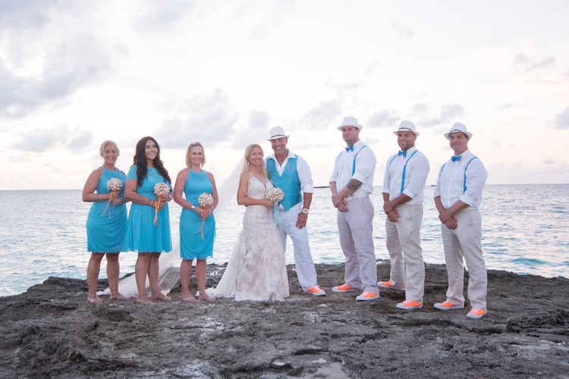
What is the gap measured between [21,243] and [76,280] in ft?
41.9

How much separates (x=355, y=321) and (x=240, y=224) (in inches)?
1020

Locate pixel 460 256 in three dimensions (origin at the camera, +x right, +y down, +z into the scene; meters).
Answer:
(2.11, 0.81, 5.70)

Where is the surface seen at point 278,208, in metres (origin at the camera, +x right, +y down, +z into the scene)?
(-0.08, 0.26, 6.58)

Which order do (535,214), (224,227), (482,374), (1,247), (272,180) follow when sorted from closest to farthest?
(482,374) → (272,180) → (1,247) → (224,227) → (535,214)

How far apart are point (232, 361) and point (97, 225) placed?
10.4ft

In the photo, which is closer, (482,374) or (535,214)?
(482,374)

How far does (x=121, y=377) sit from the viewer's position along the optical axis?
141 inches

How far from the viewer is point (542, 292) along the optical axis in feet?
22.6

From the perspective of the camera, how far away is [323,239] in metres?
20.9

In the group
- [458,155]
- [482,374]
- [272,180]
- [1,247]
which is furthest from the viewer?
[1,247]

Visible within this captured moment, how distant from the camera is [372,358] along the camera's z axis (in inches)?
153

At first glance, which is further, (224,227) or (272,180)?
(224,227)

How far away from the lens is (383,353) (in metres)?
4.02

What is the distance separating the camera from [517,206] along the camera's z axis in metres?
42.9

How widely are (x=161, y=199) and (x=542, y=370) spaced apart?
4.56 meters

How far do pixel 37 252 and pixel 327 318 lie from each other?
47.8 ft

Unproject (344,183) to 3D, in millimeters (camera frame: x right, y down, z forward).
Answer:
(818, -78, 6508)

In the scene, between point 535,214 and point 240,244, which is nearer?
point 240,244

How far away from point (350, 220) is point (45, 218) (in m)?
34.8

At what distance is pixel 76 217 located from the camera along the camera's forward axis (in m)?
37.1

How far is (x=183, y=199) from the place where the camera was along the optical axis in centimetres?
620

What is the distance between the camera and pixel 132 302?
612 cm
